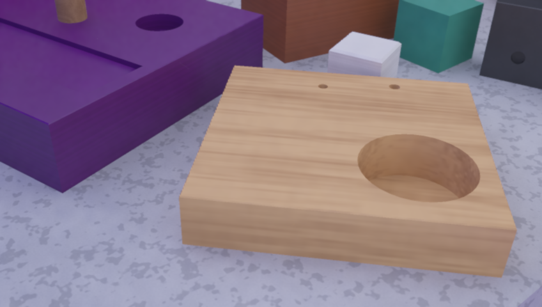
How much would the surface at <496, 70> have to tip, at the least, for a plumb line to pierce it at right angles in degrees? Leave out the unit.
90
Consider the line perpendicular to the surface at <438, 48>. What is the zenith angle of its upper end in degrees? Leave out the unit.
90
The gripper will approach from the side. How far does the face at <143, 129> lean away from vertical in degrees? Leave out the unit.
0
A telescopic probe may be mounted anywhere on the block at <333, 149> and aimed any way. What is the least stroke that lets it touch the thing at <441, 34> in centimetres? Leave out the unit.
6
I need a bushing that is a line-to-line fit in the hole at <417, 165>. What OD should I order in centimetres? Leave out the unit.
5
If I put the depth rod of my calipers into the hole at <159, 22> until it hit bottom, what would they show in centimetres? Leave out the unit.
1
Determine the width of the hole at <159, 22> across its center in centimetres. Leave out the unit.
3
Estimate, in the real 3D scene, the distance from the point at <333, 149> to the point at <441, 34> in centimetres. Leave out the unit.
16
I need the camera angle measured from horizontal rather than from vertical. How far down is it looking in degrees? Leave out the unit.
33
